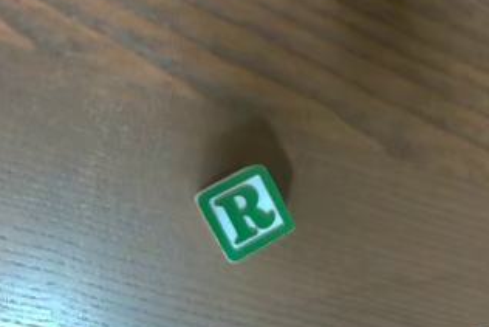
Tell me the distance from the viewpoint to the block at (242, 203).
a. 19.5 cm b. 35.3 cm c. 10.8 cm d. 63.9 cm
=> a
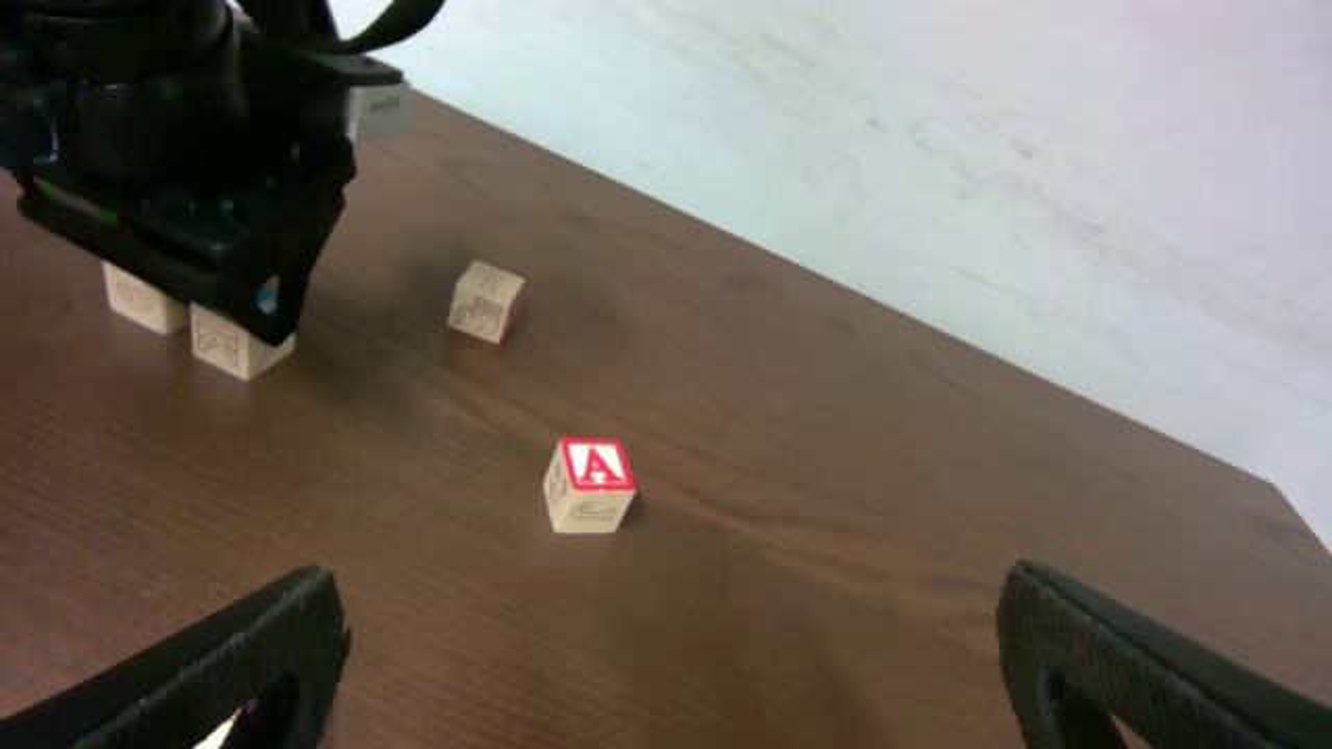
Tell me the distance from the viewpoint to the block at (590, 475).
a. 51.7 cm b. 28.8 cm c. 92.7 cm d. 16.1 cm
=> b
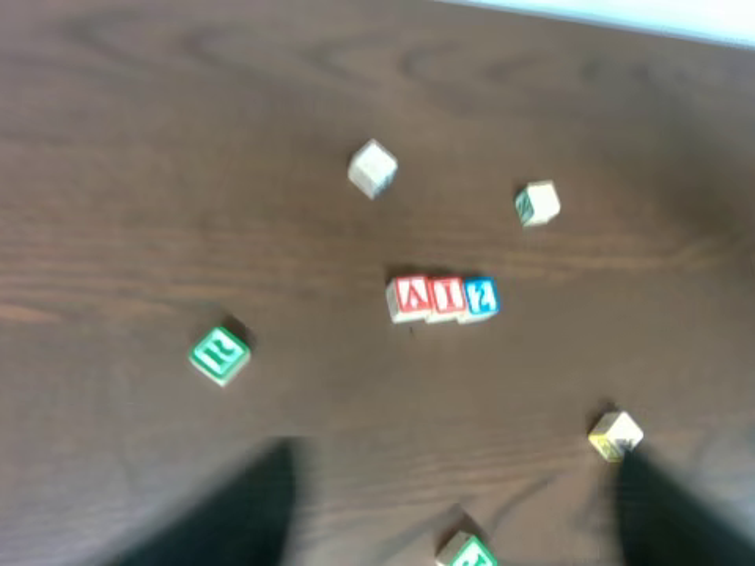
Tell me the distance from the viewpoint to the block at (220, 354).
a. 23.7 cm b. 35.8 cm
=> b
